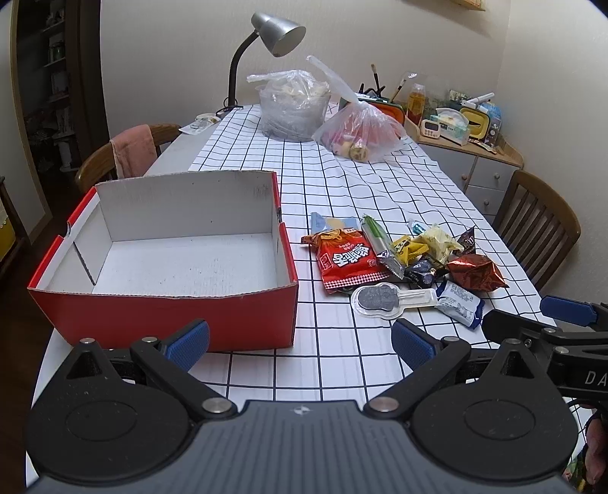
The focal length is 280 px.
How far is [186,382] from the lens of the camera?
67 millimetres

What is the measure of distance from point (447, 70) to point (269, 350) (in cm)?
134.0

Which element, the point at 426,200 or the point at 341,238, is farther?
the point at 426,200

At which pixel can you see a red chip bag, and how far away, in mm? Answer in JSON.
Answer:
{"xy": [348, 260], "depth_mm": 375}

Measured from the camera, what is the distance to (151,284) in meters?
0.350

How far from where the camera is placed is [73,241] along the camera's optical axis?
0.914ft

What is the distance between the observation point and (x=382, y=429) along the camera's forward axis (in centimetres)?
5.0

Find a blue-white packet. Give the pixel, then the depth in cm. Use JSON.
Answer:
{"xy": [458, 304], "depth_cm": 34.5}

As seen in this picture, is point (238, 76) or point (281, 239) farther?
point (238, 76)

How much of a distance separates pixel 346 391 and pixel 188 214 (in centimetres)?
32.4

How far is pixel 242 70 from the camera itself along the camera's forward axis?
0.947 m

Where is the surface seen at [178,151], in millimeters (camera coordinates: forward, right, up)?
(693, -334, 278)

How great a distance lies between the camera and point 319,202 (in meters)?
0.536

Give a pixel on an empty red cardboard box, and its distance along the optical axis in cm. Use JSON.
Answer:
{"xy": [178, 315], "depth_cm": 22.5}

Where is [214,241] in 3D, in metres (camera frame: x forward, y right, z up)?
(0.423, -0.133, 0.017)

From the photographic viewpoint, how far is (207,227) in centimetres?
42.3

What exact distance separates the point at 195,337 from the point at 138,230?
359mm

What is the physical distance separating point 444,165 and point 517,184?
1.302ft

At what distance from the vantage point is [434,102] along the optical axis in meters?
1.019

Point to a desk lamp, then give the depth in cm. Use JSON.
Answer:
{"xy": [274, 34], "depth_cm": 66.3}

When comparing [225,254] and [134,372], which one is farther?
[225,254]
